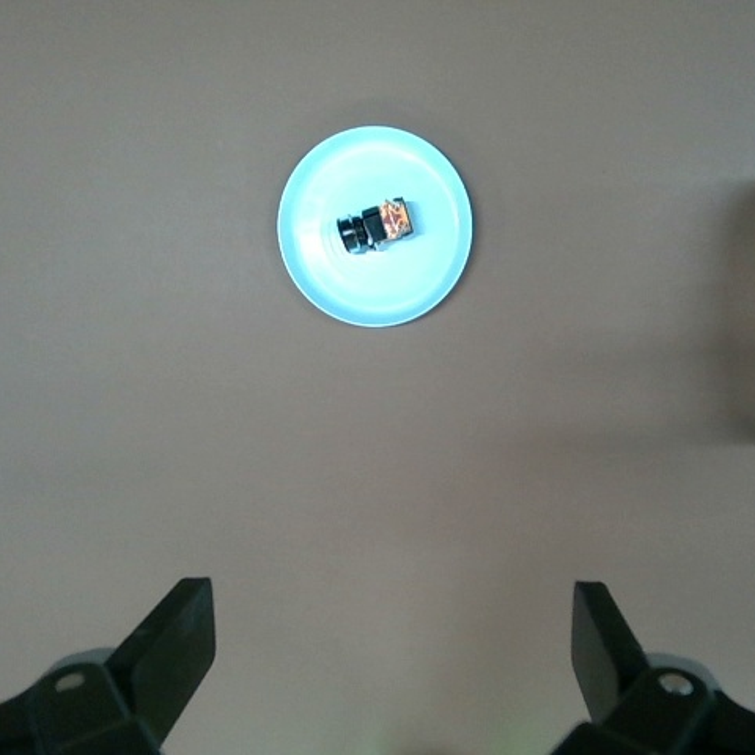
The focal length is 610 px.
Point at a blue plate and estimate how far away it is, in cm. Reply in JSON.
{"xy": [318, 252], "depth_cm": 59.2}
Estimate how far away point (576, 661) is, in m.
0.149
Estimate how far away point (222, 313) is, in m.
0.614
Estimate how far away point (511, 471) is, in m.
0.626
